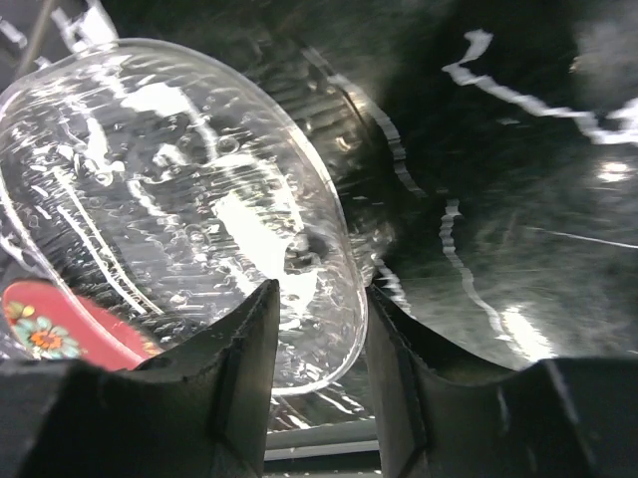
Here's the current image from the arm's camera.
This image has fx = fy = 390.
Euclidean distance the surface at (489, 293) to the surface at (338, 265): 5 centimetres
line length the surface at (589, 97) to the surface at (468, 222): 4 centimetres
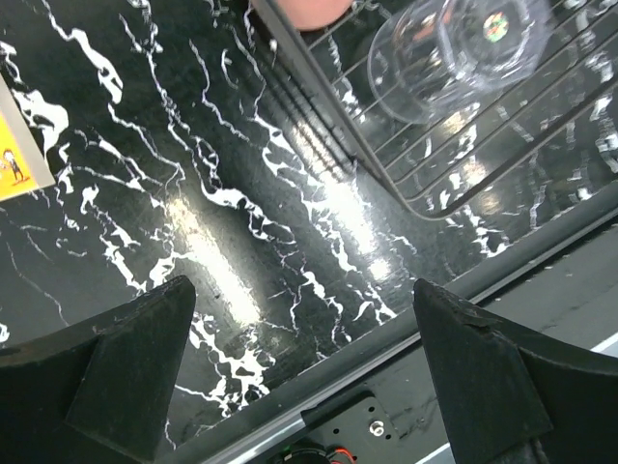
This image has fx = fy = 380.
Euclidean distance the surface at (94, 175) to the surface at (41, 275): 9 centimetres
line length the surface at (255, 74) to the surface at (331, 34): 7 centimetres
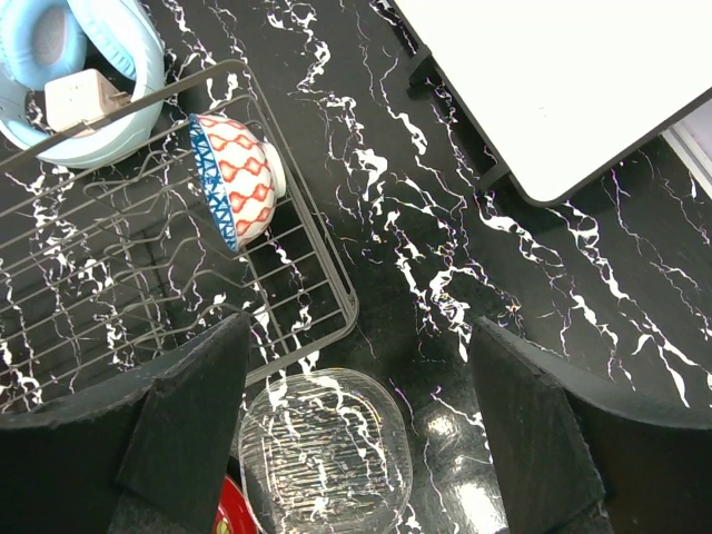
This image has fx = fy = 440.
Euclidean distance the surface at (226, 199) to the surface at (477, 225): 23 centimetres
line length the surface at (464, 317) to the surface at (76, 402): 35 centimetres
